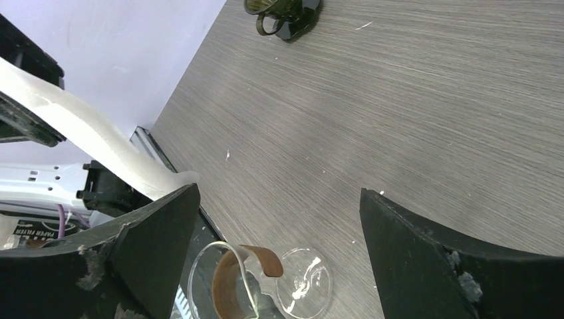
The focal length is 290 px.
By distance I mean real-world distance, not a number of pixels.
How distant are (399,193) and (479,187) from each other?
7.2 centimetres

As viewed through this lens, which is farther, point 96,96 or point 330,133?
point 96,96

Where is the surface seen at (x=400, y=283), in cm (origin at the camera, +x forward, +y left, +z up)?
(9.8, -4.0, -4.2)

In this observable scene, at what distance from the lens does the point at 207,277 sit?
0.914 ft

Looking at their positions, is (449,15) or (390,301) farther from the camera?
(449,15)

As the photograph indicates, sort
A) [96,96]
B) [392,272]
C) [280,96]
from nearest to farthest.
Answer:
[392,272], [280,96], [96,96]

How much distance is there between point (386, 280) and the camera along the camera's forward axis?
0.365ft

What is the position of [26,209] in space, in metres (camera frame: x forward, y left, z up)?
(0.696, 0.628, -0.120)

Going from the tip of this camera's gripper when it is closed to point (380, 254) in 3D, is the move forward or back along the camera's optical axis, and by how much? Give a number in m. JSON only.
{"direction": "back", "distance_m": 0.032}

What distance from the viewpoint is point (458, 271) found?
0.218ft

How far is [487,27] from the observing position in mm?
298

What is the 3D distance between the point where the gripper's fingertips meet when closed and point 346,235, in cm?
20.2

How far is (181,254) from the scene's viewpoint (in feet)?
0.416

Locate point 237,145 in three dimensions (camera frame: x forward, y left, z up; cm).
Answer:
(49.3, 7.8, 2.6)

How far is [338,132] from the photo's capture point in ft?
1.226

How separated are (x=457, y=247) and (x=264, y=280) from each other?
212 millimetres

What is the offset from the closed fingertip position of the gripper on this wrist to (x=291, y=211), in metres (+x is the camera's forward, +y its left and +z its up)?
(0.232, -0.014, -0.051)

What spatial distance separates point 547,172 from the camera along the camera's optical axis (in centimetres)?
23.4

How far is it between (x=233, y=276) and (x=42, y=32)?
63.5cm

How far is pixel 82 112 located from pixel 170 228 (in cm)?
6.2

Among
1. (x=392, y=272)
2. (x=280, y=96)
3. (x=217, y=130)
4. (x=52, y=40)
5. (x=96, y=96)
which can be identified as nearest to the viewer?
(x=392, y=272)

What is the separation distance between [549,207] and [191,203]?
27.2 cm

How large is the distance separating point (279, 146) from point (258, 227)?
12.2 centimetres

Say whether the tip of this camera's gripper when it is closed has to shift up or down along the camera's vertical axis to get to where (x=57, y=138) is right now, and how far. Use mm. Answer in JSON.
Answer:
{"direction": "up", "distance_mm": 27}

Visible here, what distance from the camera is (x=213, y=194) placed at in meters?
0.494

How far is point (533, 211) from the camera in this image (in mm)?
232

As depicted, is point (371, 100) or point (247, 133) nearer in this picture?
point (371, 100)
